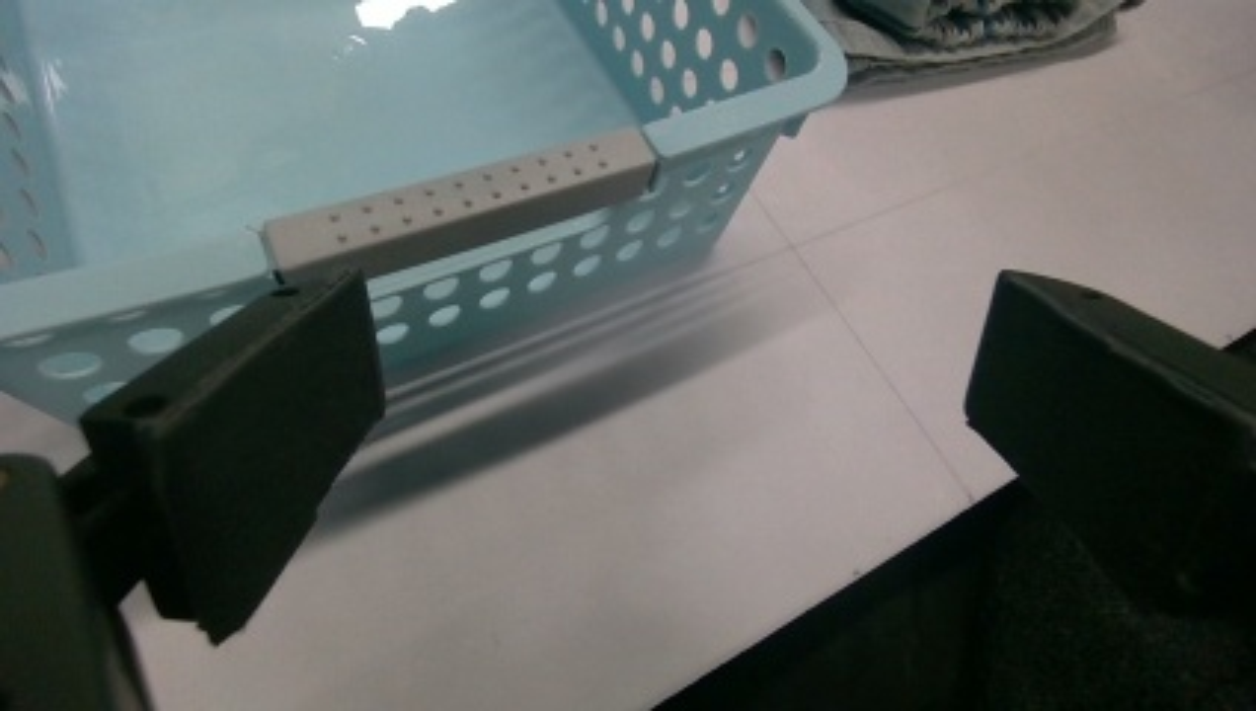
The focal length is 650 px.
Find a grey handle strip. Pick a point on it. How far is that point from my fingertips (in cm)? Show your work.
Where the fingertips would meet: at (656, 327), depth ≈ 10.8 cm
Grey handle strip: at (460, 208), depth ≈ 12.5 cm
Ahead = object depth − fingertip depth = 12.5 − 10.8 = 1.7 cm
Right of the fingertips ≈ -3.7 cm
Down from the fingertips ≈ -2.4 cm
Total distance = √(ahead² + right² + down²) = √(1.7² + (-3.7)² + (-2.4)²) = 4.7 cm
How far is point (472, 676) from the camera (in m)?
0.16
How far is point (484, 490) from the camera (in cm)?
18.3
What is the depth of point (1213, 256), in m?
0.28
